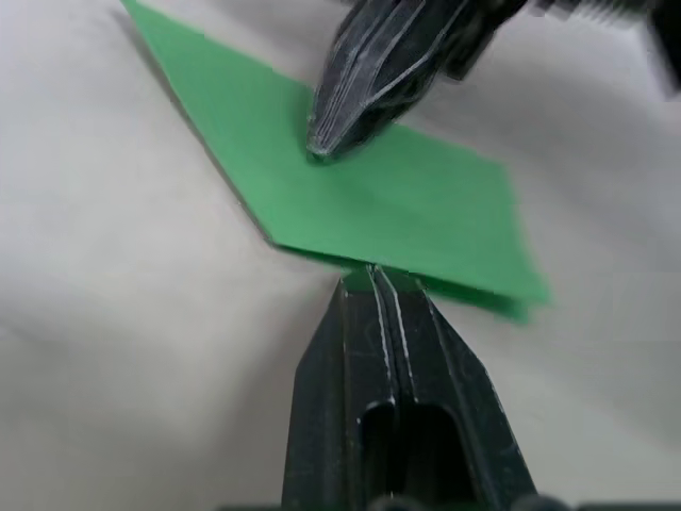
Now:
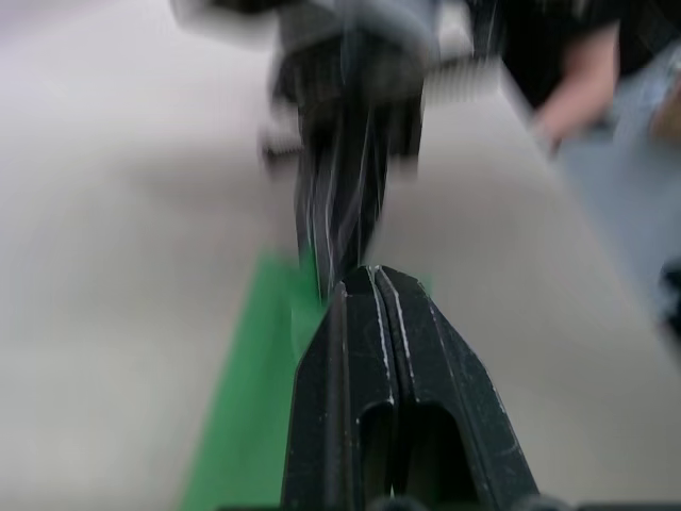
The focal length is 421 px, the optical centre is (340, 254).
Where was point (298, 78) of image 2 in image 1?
out of view
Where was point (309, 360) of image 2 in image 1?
on the gripper
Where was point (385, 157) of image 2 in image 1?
moved
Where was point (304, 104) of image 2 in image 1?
out of view
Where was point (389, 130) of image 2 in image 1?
moved
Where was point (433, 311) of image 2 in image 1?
on the gripper
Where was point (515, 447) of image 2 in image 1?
on the gripper
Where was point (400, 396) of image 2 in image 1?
on the gripper
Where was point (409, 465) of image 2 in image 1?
on the gripper
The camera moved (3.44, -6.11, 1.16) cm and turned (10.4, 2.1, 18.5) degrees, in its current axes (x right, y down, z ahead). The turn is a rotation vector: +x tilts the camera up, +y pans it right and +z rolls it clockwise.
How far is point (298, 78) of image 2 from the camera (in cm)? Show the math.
In image 1: out of view, so can't triangulate
Depth by eye ~ 14.3 cm
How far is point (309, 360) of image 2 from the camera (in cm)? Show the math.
In image 1: it moves with the camera, so can't triangulate
Depth by eye ~ 6.7 cm
